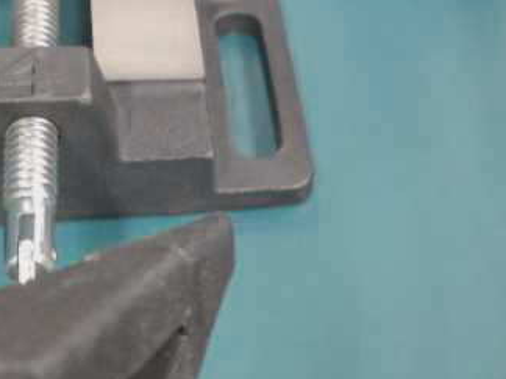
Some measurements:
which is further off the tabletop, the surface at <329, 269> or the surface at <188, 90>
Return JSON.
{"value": "surface at <188, 90>"}
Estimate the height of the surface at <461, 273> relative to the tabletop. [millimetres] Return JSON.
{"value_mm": 0}
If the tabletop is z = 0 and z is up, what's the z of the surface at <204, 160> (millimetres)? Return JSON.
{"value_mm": 28}
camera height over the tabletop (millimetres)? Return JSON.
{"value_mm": 262}
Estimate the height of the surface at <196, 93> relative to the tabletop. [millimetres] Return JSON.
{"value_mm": 30}
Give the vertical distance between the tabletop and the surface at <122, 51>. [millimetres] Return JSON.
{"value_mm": 31}
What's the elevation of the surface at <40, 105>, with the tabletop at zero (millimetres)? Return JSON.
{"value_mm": 54}
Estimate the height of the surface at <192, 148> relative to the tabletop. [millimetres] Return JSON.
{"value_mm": 30}
